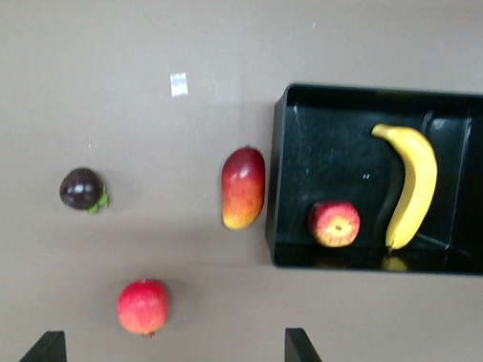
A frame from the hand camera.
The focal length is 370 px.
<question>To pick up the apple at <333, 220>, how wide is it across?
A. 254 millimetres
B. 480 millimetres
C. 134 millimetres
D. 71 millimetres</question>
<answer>D</answer>
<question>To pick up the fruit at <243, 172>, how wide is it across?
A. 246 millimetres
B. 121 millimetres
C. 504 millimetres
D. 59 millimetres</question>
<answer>D</answer>
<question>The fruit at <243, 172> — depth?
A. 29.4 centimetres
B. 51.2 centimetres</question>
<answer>B</answer>
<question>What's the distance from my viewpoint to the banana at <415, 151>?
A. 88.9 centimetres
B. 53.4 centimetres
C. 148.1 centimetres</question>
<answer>B</answer>
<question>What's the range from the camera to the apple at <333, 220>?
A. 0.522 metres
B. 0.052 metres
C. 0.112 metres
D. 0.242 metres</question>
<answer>A</answer>
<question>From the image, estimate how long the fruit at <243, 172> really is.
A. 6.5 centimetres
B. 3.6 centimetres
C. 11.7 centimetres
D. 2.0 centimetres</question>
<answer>C</answer>
